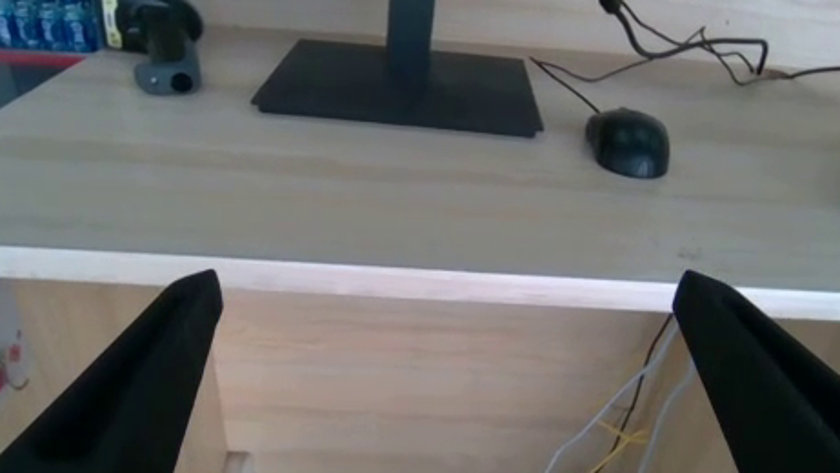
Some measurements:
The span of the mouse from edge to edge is 5.3 cm.
